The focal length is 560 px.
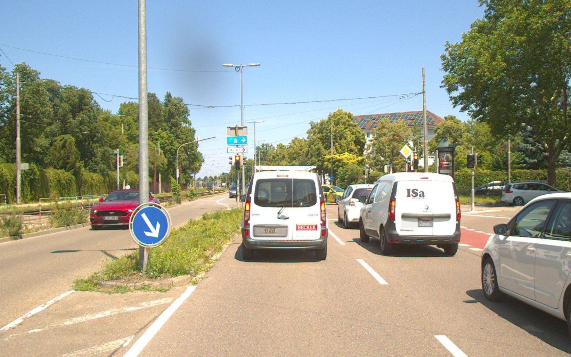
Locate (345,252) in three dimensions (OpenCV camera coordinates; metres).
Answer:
(1.34, 1.59, 12.59)

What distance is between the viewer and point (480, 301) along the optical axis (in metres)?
7.38

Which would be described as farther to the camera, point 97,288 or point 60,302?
point 97,288

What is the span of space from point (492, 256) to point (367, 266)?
3.27 metres

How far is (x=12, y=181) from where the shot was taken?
47348 millimetres

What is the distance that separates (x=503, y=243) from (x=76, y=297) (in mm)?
5740

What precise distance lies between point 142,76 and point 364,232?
7988 mm

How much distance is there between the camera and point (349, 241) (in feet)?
49.5

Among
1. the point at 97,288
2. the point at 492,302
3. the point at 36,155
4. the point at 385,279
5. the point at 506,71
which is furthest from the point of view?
the point at 36,155

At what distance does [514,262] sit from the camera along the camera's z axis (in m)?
6.85

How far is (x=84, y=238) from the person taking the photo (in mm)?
17116

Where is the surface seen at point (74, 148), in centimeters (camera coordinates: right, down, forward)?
(-2303, -306, 6207)

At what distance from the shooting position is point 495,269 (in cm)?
759

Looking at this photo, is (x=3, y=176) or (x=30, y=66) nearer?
(x=3, y=176)

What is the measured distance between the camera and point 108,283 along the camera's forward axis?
8.35 meters

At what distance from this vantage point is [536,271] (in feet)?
20.5

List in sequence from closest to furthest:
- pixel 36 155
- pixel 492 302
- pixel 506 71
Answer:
pixel 492 302 < pixel 506 71 < pixel 36 155

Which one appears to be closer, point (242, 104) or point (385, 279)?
point (385, 279)

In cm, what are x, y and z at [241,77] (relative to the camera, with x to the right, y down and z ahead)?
(-274, -603, 3538)

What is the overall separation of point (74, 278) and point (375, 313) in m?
5.15

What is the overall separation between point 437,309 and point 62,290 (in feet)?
17.5

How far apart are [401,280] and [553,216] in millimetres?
3242

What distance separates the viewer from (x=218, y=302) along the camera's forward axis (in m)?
7.35
